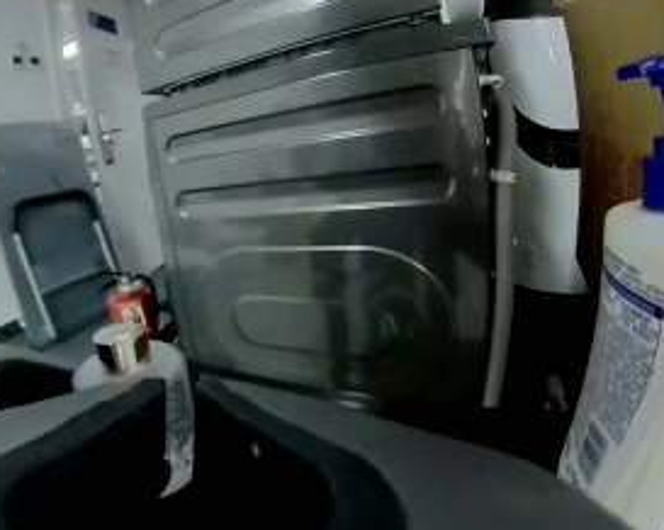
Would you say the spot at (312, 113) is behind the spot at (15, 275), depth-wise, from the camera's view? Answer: No.
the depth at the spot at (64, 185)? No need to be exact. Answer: 56 in.
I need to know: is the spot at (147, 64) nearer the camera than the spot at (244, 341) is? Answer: Yes.
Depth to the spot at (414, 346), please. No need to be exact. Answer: 21 in.
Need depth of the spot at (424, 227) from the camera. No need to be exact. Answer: 19 in.
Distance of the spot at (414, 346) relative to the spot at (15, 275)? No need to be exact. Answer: 61 in.
